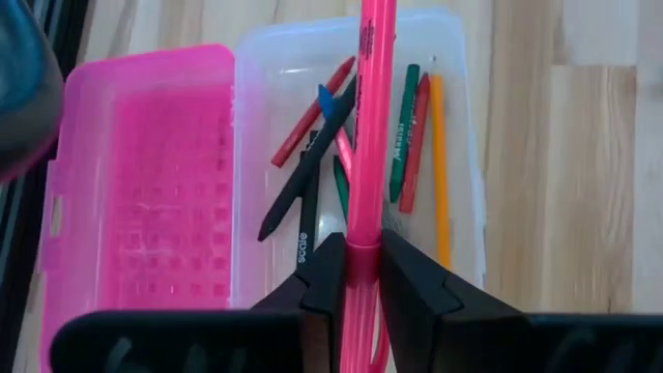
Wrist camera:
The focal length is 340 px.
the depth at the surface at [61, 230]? Roughly 23 centimetres
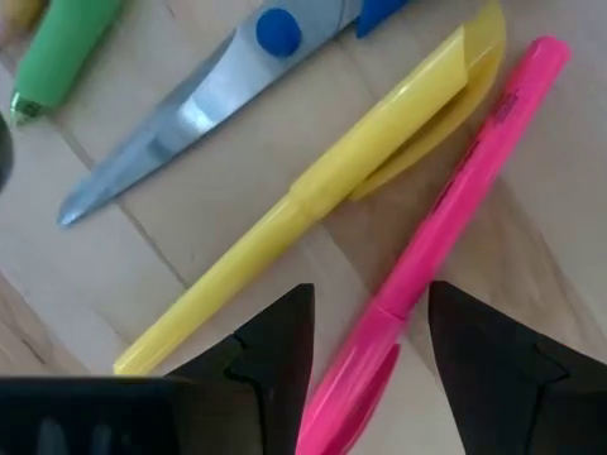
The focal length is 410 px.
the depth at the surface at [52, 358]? Roughly 13 centimetres
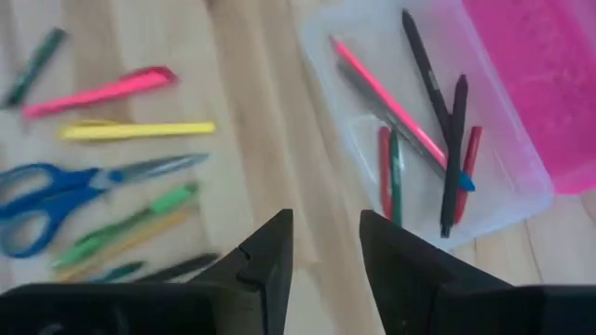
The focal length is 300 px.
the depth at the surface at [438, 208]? Roughly 26 centimetres
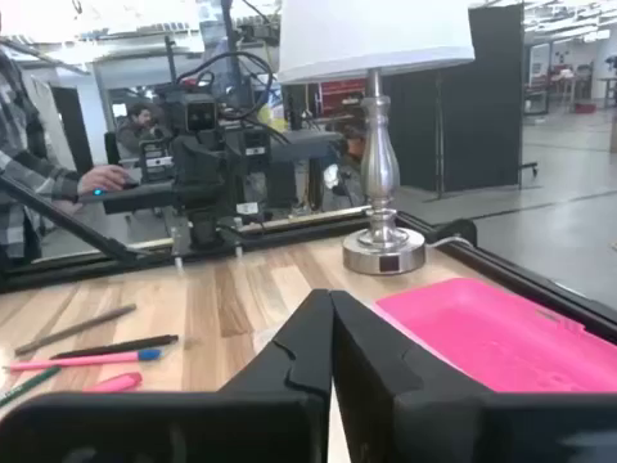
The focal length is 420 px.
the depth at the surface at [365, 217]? Roughly 84 centimetres
